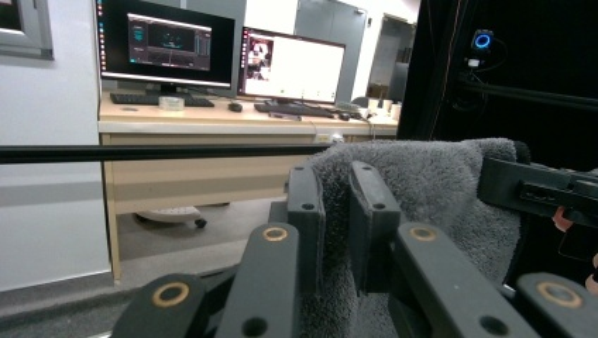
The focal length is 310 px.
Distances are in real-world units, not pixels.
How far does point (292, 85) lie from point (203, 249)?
3.447ft

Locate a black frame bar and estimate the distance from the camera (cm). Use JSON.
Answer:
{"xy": [143, 154], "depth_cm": 90.3}

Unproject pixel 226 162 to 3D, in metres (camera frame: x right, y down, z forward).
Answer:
(-0.339, -0.031, 1.421)

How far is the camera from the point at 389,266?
7.8cm

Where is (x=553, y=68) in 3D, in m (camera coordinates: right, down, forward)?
(0.976, -0.388, 1.166)

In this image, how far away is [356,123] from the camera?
1.690m

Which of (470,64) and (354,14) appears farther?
(354,14)

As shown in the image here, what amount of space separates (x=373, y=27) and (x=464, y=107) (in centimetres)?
448.3

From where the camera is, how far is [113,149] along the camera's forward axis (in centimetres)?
86.2

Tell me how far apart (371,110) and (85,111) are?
158.9 centimetres

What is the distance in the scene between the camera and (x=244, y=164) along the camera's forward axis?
1.474 metres

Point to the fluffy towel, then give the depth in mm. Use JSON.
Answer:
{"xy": [425, 190], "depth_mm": 148}

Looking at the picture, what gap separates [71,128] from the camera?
103.6cm

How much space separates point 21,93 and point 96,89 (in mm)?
200

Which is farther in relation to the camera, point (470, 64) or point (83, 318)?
point (470, 64)

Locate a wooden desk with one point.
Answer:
(175, 141)

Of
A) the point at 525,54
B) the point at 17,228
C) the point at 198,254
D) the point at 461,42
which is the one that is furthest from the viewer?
the point at 198,254

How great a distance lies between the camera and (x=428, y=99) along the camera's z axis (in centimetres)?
145.0

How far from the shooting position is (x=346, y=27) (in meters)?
5.085

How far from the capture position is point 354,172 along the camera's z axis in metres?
0.097
